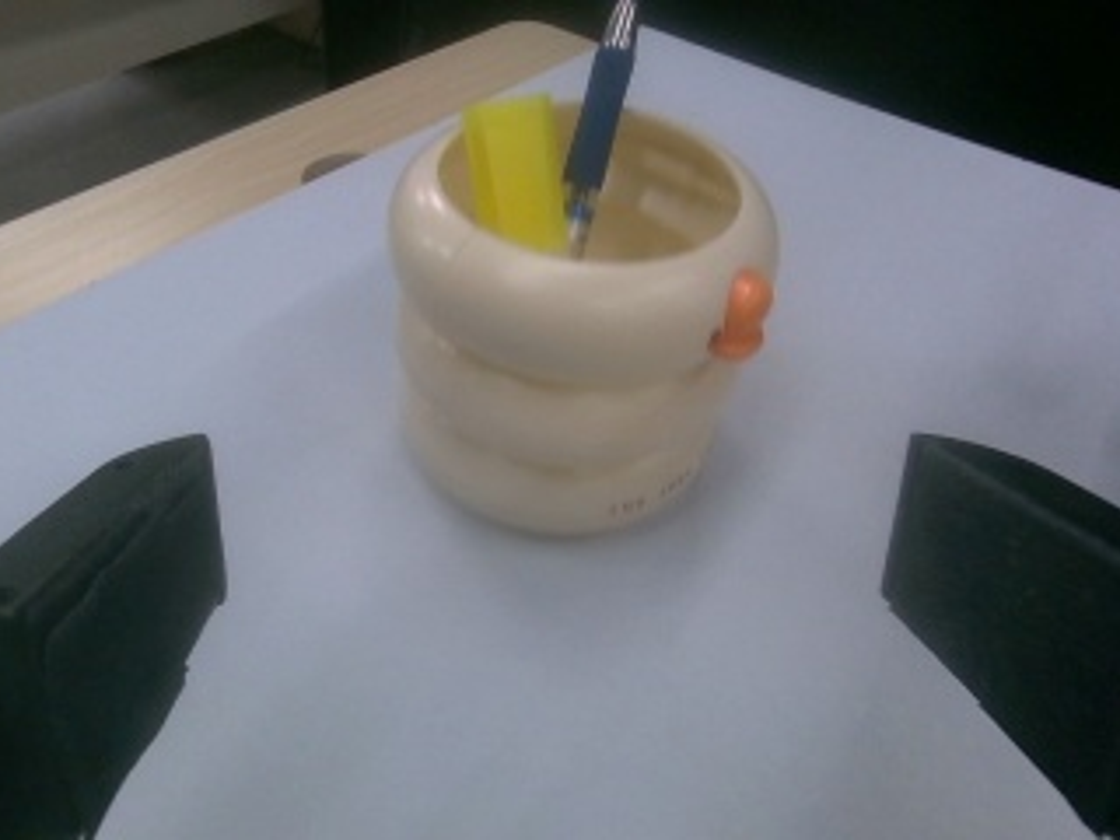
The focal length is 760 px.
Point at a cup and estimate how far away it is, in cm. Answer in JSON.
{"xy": [572, 358], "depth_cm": 17.6}
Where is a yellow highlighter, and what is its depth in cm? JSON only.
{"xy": [509, 127], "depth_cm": 20.9}
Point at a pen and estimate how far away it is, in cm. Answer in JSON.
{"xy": [614, 64], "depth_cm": 19.5}
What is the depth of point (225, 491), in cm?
24.1
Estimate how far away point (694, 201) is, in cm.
22.2
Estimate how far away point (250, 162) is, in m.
0.42
